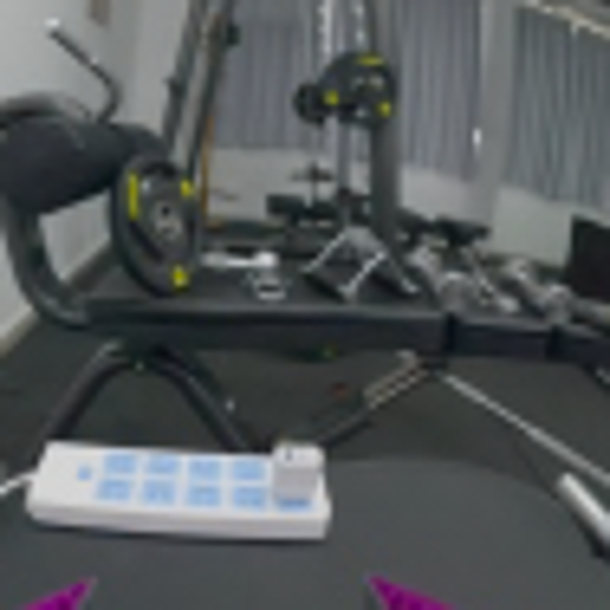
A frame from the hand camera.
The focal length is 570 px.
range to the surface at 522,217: 16.1ft
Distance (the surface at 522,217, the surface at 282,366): 11.8ft
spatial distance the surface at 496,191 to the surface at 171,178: 13.7ft
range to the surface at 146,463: 1.8ft
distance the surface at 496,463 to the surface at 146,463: 4.7ft
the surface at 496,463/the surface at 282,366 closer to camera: the surface at 496,463
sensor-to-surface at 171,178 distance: 3.4ft
